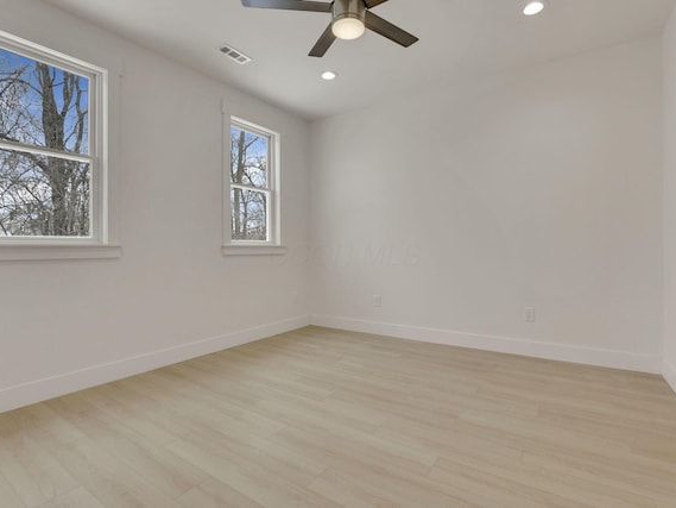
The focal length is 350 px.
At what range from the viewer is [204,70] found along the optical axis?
3470mm

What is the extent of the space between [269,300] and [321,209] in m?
1.41

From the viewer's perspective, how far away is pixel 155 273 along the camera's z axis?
3.16 meters

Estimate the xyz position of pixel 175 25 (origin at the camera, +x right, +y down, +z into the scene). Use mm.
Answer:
(-1264, -1775, 2766)

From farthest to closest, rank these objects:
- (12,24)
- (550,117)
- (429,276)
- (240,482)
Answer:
1. (429,276)
2. (550,117)
3. (12,24)
4. (240,482)

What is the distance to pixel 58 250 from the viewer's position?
8.40 feet

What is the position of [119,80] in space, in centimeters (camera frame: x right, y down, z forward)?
(-178, -141, 290)

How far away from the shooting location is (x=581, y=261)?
10.3ft

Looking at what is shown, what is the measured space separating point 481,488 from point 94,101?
3.63 meters

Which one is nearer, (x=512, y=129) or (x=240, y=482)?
(x=240, y=482)

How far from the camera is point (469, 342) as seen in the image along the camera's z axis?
3.68m

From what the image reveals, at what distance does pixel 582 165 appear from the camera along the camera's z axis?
10.3 feet

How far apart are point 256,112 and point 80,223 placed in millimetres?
2204

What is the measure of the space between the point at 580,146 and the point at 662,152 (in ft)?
1.88

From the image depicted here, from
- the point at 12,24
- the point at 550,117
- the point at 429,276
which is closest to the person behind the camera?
the point at 12,24

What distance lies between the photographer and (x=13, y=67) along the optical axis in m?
2.48

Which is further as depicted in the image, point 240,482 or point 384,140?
point 384,140

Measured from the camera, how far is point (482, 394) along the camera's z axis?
2.51 m

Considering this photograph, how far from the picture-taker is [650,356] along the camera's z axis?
2.89 metres

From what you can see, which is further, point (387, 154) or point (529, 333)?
point (387, 154)

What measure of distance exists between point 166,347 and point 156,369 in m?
0.20

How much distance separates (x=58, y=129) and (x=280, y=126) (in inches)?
92.7

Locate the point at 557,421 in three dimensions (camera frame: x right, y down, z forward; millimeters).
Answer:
(1325, 1009, 2100)
